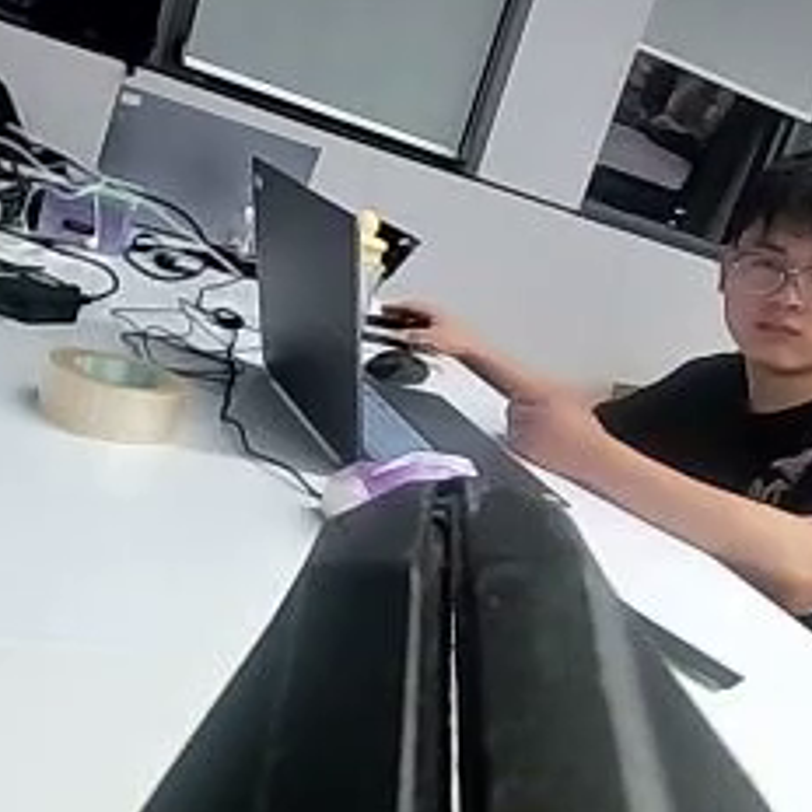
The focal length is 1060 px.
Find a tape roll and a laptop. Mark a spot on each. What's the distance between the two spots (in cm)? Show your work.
Tape roll: at (113, 397), depth ≈ 81.8 cm
Laptop: at (355, 414), depth ≈ 90.2 cm
Gap across the image ≈ 18.2 cm
Depth gap = 90.2 − 81.8 = 8.4 cm
Straight-line distance = √(gap across the image² + depth gap²) = √(18.2² + 8.4²) = 20.0 cm
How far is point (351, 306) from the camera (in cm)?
87.3
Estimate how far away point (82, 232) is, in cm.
141.2
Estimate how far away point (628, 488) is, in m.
1.076
